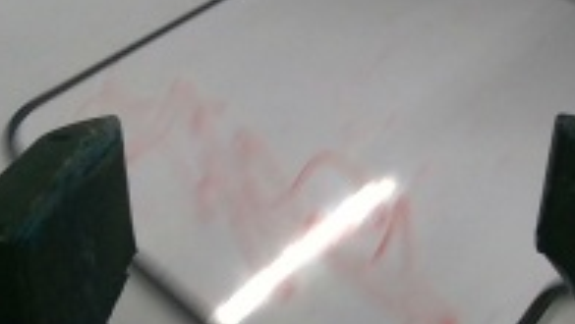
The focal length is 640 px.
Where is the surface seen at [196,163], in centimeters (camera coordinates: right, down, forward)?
(-2.7, 0.1, 19.5)

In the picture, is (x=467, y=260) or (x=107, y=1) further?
(x=107, y=1)

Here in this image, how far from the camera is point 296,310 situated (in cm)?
16.2

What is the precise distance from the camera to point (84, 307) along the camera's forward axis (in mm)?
87

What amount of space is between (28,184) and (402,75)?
0.16 m

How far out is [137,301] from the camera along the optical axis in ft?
0.54

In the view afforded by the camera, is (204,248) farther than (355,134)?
No

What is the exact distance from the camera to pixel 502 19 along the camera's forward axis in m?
0.25

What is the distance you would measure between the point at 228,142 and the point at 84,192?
0.11 m

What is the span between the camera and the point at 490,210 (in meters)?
0.18

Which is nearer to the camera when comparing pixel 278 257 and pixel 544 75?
pixel 278 257

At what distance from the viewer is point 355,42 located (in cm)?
23.7

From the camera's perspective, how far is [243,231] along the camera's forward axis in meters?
0.18

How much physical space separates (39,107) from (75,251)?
0.453 ft

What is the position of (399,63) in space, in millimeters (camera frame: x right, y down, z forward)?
(40, -35, 230)

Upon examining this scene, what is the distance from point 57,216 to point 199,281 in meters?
0.09

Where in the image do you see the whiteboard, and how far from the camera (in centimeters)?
(446, 98), 21.8 centimeters

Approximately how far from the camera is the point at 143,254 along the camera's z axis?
17.2 cm
